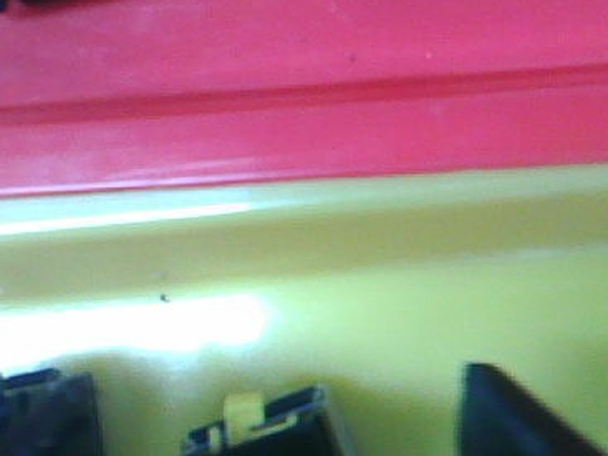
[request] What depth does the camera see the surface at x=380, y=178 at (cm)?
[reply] 14.6
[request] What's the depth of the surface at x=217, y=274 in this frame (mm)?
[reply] 172
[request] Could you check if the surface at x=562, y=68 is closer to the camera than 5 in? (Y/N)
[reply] N
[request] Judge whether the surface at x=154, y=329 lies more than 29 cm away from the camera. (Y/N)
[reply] N
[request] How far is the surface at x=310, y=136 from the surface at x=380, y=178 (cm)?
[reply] 1.4
